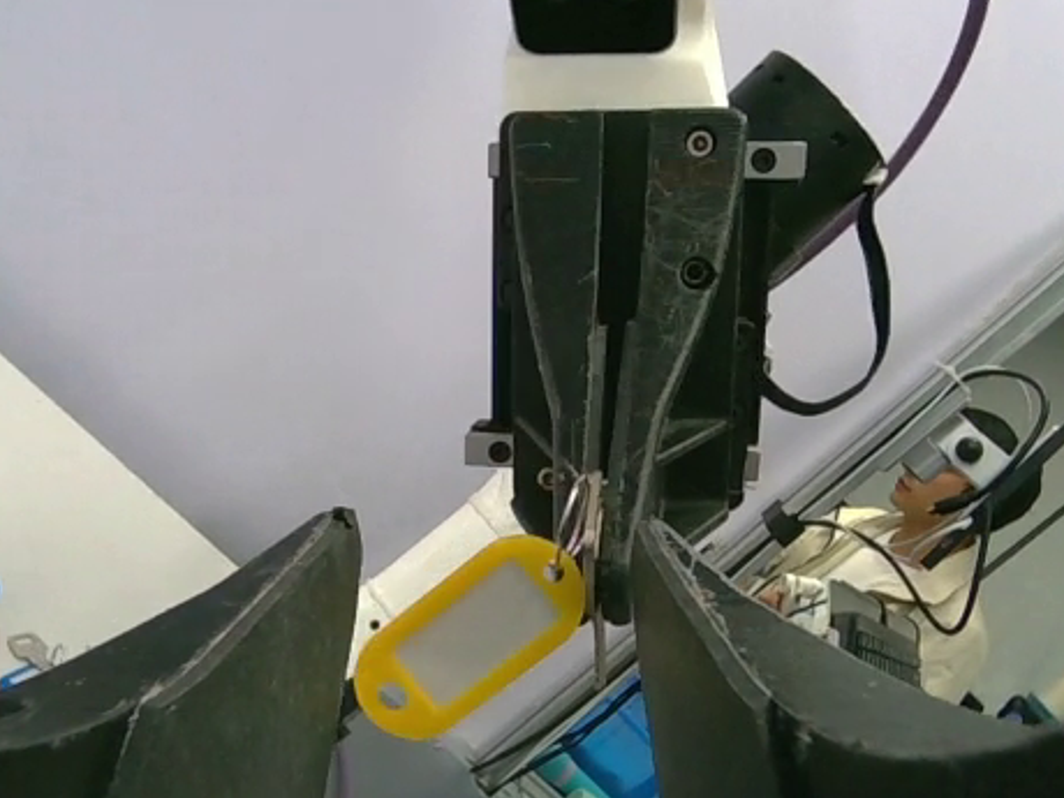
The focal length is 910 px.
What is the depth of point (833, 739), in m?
0.06
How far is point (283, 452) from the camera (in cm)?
88.1
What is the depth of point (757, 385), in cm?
23.9
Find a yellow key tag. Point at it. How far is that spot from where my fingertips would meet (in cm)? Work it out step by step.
Where the fingertips would meet: at (489, 533), depth ≈ 14.9 cm
Yellow key tag: at (512, 602), depth ≈ 16.3 cm
Ahead = object depth - fingertip depth = 16.3 - 14.9 = 1.4 cm
Right of the fingertips ≈ 0.4 cm
Down from the fingertips ≈ 1.4 cm
Straight-line distance = √(ahead² + right² + down²) = √(1.4² + 0.4² + 1.4²) = 2.0 cm
